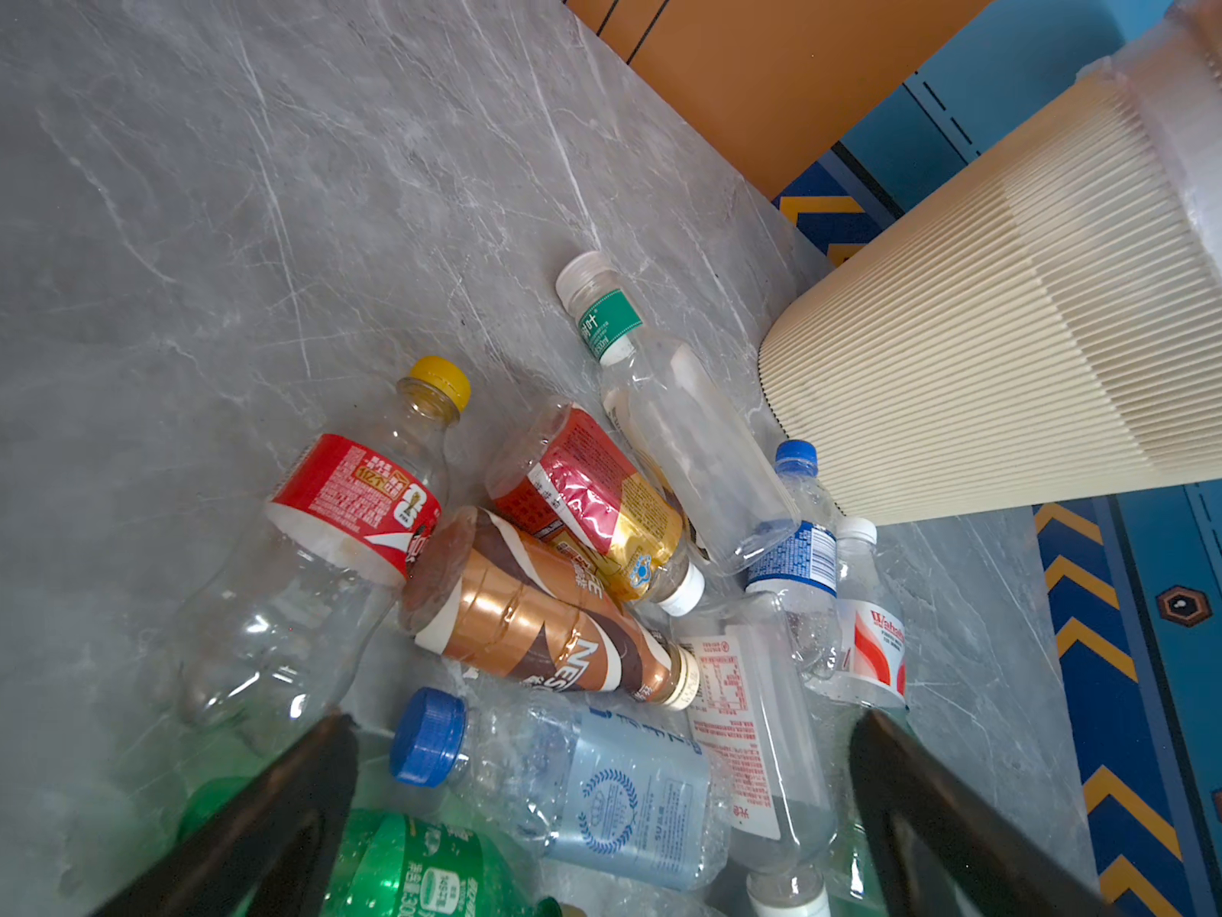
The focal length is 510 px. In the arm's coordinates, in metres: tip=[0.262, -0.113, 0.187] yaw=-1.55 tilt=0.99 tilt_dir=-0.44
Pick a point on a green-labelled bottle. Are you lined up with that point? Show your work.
Green-labelled bottle: pixel (412, 867)
Where the gripper would land if it went straight down: (378, 705)
Gap right in the image ≈ 0.006 m
Gap up in the image ≈ -0.046 m
Image right, in the arm's axes = (cos(yaw), sin(yaw)) = (cos(-1.55), sin(-1.55)) = (0.021, -1.000)
Image up, in the arm's axes = (-sin(yaw), cos(yaw)) = (1.000, 0.021)
Move = gap right × image right + gap up × image up = 0.006 × (0.021, -1.000) + (-0.046) × (1.000, 0.021) = (-0.046, -0.007) m
New position = tip + move = (0.262, -0.113) + (-0.046, -0.007) = (0.216, -0.120) m
Distance to move = √((-0.046)² + (-0.007)²) = 0.047 m
Lined up (within 0.02 m)? 0.047 ≥ 0.02, so no
